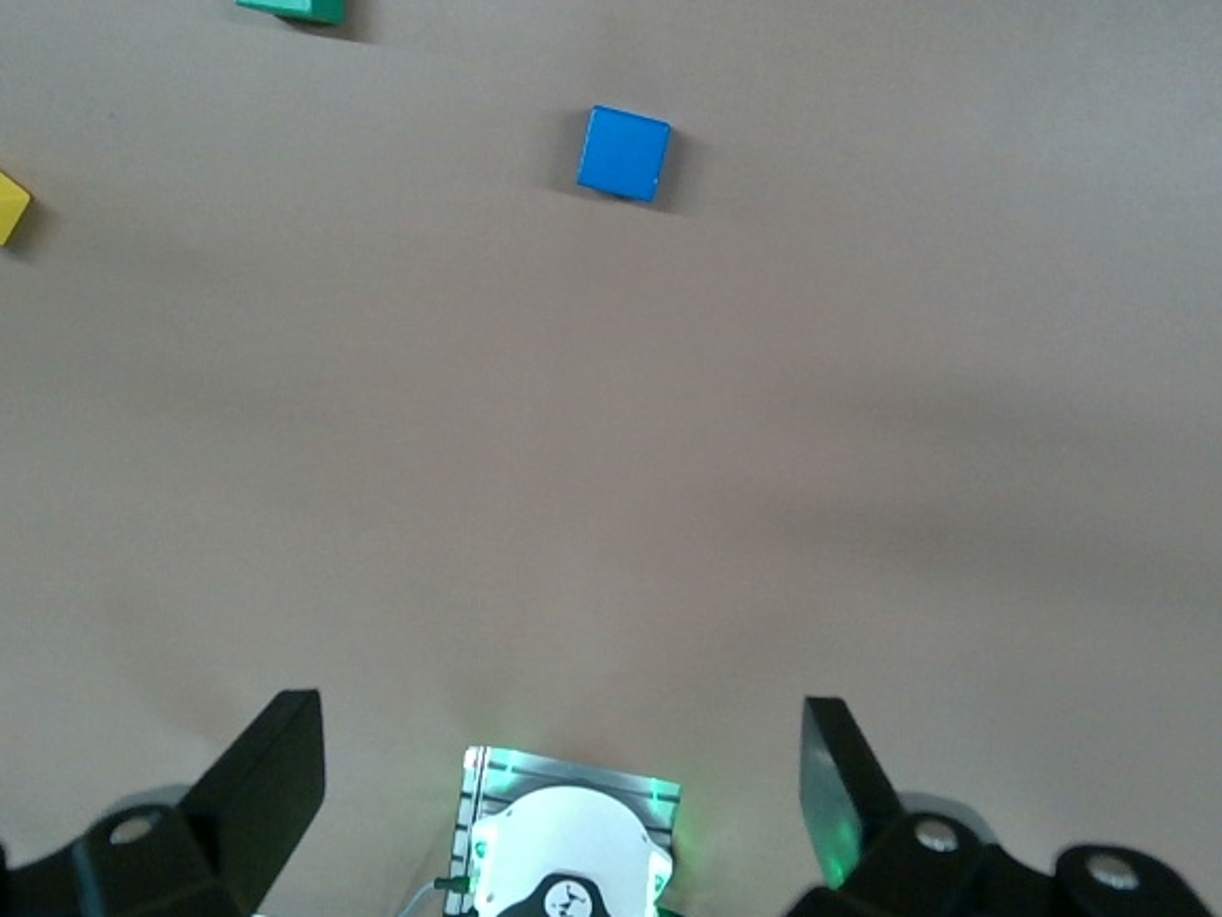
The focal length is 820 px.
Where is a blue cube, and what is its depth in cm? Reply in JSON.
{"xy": [624, 154], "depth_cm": 51.1}
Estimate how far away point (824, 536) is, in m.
0.647
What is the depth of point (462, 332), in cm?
60.8
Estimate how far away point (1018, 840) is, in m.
0.734
